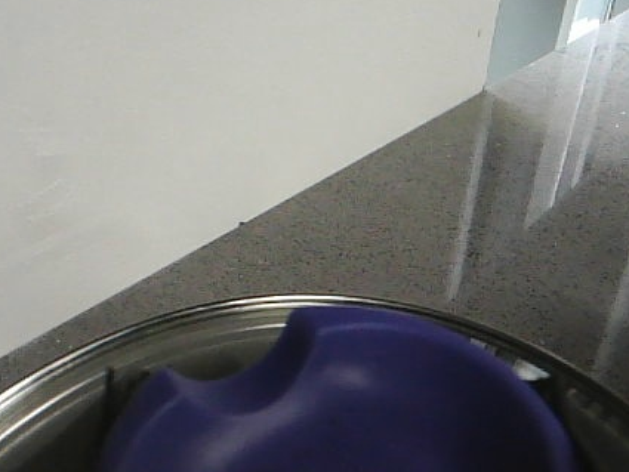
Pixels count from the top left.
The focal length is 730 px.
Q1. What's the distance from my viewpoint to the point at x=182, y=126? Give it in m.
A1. Around 0.43 metres.

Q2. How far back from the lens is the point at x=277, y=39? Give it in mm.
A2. Its depth is about 459 millimetres.

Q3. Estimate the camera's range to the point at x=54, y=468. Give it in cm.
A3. The point at x=54, y=468 sits about 9 centimetres away.

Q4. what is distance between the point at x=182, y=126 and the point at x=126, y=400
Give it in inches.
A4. About 13 inches, straight-line.

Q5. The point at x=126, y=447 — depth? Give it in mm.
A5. About 100 millimetres.

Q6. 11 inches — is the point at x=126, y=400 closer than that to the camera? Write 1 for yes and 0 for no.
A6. 1

